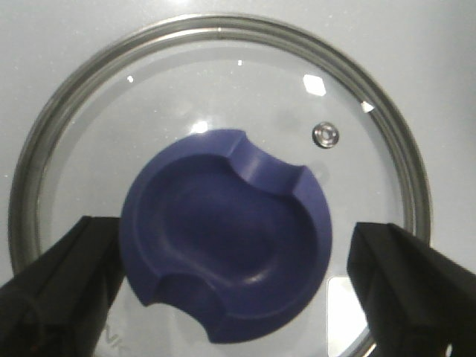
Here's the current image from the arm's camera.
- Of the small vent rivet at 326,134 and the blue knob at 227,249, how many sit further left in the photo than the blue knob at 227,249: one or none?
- None.
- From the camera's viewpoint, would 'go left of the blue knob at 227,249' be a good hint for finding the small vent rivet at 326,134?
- No.
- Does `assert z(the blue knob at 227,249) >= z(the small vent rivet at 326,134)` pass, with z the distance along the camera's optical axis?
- No.
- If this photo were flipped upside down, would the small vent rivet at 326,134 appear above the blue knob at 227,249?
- No.
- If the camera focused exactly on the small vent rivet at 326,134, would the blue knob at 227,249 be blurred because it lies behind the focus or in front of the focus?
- In front of the focus.
